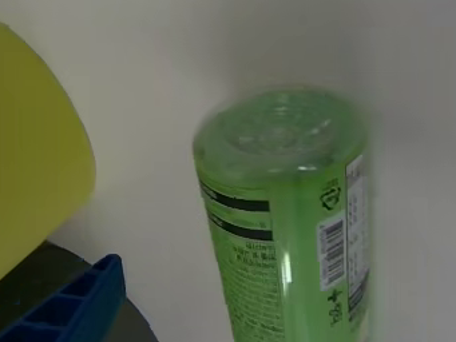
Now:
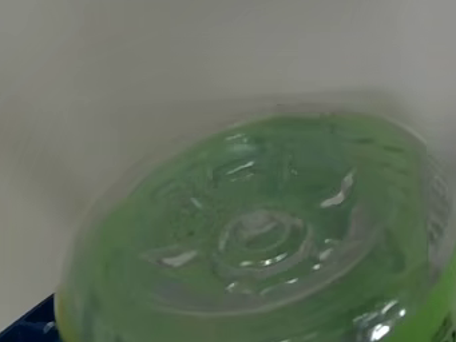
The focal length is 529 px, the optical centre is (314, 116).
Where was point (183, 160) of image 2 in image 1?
[254, 93]
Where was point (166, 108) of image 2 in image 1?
[251, 65]
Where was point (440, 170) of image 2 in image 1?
[371, 131]
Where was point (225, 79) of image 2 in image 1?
[280, 58]
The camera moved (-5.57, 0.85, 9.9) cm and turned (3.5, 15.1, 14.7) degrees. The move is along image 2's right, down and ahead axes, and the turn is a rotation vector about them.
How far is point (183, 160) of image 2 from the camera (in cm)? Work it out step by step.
Same point in image 1: (254, 93)
Lens distortion: small
With the camera's turn undone = (254, 93) rotated by (-3.5, -15.1, -14.7) degrees = (106, 160)
Parallax in x = 106 - 183 = -77 px
Pixels from centre = 106 - 314 = -208 px
Depth = (focal length × move right - pixels from centre × move ahead) / parallax = (529 × (-5.57) - (-208) × 9.9) / (-77) = (-2946.53 - (-2059.2)) / (-77) = -887.33 / (-77) = 11.5 cm
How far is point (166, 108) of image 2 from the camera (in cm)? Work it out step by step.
Same point in image 1: (251, 65)
Lens distortion: small
With the camera's turn undone = (251, 65) rotated by (-3.5, -15.1, -14.7) degrees = (96, 132)
Parallax in x = 96 - 166 = -70 px
Pixels from centre = 96 - 314 = -218 px
Depth = (focal length × move right - pixels from centre × move ahead) / parallax = (529 × (-5.57) - (-218) × 9.9) / (-70) = (-2946.53 - (-2158.2)) / (-70) = -788.33 / (-70) = 11.3 cm
